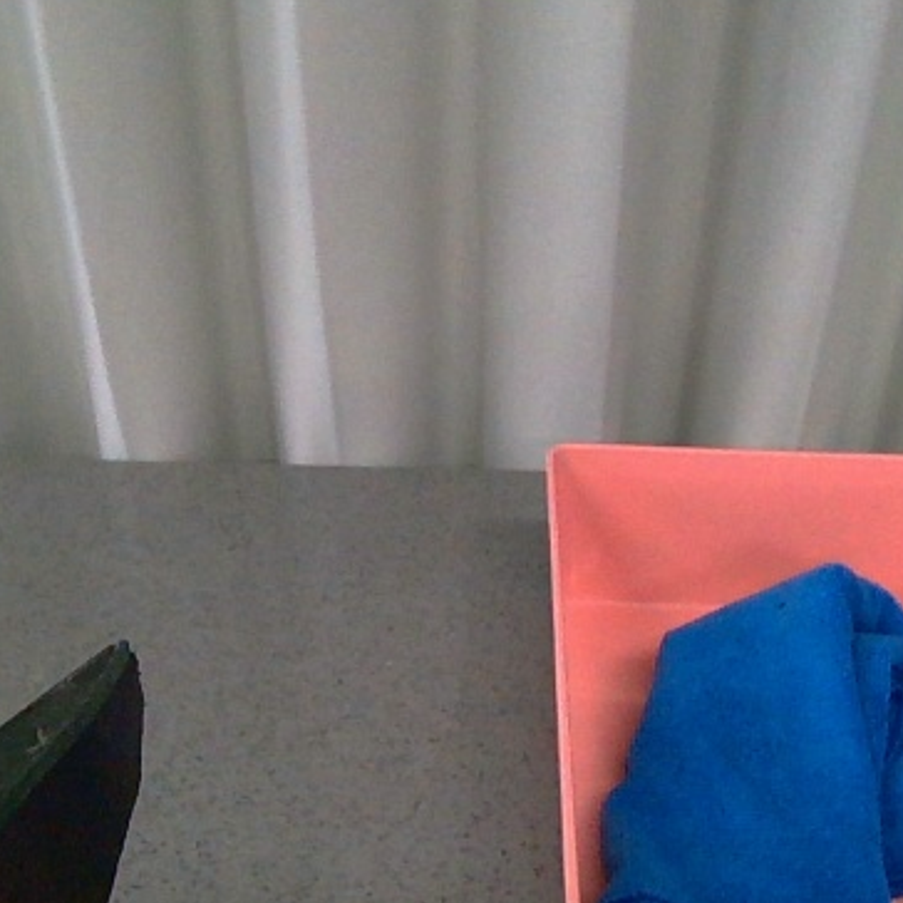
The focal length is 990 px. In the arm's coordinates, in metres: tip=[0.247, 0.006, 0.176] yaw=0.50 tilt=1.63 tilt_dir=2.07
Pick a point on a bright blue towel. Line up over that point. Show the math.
Bright blue towel: pixel (777, 805)
Spot straight below the gripper: below the picture
Error right in the picture ≈ 0.116 m
Error up in the picture ≈ 0.207 m
Picture right, in the arm's axes = (cos(yaw), sin(yaw)) = (cos(0.50), sin(0.50)) = (0.878, 0.479)
Picture up, in the arm's axes = (-sin(yaw), cos(yaw)) = (-0.479, 0.878)
Move = error right × picture right + error up × picture up = 0.116 × (0.878, 0.479) + 0.207 × (-0.479, 0.878) = (0.003, 0.237) m
Goal = tip + move = (0.247, 0.006) + (0.003, 0.237) = (0.250, 0.243) m
Length of the move = √(0.003² + 0.237²) = 0.237 m
Lined up before the move (within 0.02 m)? 0.237 ≥ 0.02, so no
